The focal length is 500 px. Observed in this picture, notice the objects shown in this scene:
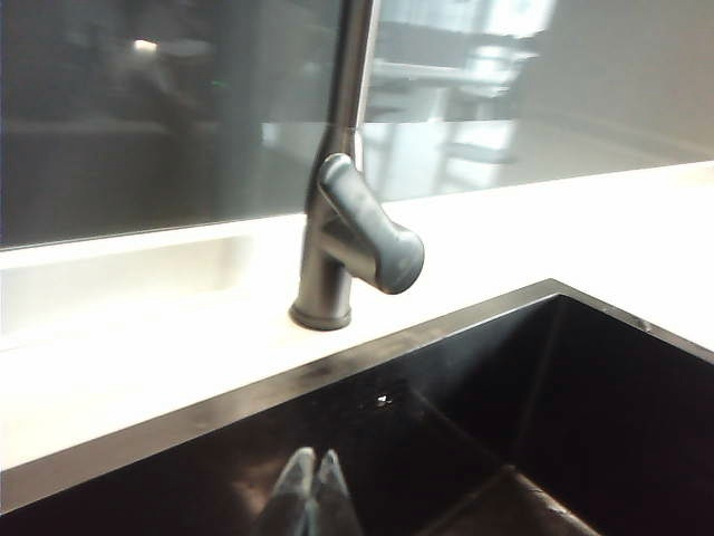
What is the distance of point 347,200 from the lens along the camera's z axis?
262 mm

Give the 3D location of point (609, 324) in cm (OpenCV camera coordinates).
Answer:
(21.4, 4.8, 44.8)

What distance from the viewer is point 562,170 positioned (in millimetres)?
702

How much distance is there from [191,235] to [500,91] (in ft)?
1.221

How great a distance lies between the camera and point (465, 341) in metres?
0.395

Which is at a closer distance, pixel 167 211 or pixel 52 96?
pixel 52 96

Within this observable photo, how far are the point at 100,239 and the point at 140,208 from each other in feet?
0.110

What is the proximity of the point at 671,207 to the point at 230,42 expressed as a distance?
82.7 centimetres

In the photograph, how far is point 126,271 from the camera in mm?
329

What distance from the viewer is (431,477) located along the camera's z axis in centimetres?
43.1

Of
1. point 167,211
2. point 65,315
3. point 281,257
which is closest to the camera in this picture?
point 65,315

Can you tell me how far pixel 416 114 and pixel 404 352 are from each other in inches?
9.83

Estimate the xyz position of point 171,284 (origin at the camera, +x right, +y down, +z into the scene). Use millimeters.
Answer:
(-135, 10, 352)

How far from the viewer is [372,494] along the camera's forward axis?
1.237ft

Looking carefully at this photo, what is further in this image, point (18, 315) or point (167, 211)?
point (167, 211)

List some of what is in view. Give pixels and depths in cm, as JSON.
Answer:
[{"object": "lever", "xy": [368, 229], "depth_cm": 28.0}, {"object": "black sink", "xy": [580, 424], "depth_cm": 47.5}]

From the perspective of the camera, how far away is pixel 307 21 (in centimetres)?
37.4

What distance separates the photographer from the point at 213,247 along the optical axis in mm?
361
